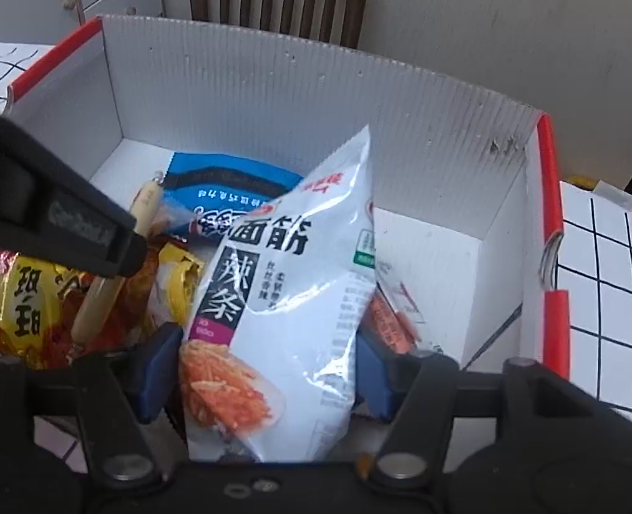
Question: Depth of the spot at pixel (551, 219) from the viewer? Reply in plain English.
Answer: The camera depth at the spot at pixel (551, 219) is 17.5cm.

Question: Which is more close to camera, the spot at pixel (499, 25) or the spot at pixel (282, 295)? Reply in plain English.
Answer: Comparing the spot at pixel (499, 25) with the spot at pixel (282, 295), the nearer to the camera is the spot at pixel (282, 295).

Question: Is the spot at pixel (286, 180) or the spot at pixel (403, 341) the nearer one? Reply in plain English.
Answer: Weighing the spot at pixel (286, 180) against the spot at pixel (403, 341) for camera distance, the nearer is the spot at pixel (403, 341).

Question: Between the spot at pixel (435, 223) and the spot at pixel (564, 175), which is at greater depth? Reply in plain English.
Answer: Between the spot at pixel (564, 175) and the spot at pixel (435, 223), the one that lies farther from the camera is the spot at pixel (564, 175).

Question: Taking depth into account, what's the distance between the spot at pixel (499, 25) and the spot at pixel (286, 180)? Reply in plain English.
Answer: The spot at pixel (286, 180) lies at a distance from the spot at pixel (499, 25) of about 81.6cm.

